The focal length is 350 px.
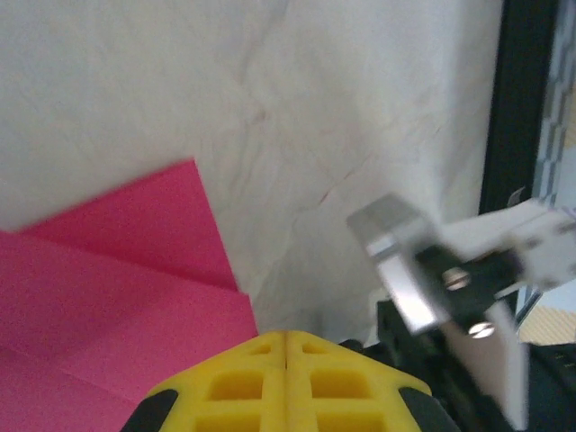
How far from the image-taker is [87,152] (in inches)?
3.84

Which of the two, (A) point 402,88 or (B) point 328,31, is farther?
(A) point 402,88

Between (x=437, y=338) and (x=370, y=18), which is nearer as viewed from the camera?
(x=437, y=338)

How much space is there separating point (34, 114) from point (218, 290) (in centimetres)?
8.1

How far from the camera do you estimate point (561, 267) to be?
102mm

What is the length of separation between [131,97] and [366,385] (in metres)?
0.098

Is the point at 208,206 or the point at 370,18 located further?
the point at 370,18

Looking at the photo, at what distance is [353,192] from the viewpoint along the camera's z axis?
19.4cm

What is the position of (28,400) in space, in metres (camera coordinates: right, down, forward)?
(-0.069, 0.050, 0.095)

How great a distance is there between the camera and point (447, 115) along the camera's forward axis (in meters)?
0.272

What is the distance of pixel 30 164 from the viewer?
0.290 feet

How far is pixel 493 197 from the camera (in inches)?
13.90

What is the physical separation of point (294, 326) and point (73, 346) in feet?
0.328

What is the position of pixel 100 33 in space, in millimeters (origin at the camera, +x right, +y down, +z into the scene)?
(-50, -50, 96)

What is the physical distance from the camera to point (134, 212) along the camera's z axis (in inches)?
4.29

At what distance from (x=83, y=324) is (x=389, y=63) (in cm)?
19.7

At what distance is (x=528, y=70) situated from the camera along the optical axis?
0.321m

